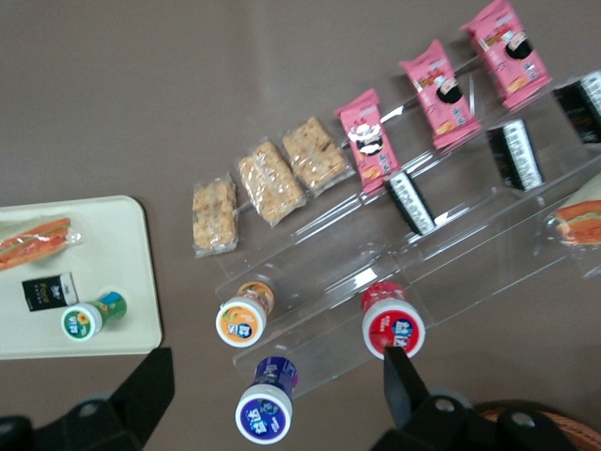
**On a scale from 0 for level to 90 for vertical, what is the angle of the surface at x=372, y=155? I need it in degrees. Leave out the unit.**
4

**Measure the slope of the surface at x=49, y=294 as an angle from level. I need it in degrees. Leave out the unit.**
2

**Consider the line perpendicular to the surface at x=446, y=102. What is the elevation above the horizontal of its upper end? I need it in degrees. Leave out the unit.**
87

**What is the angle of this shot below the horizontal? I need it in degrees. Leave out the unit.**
80

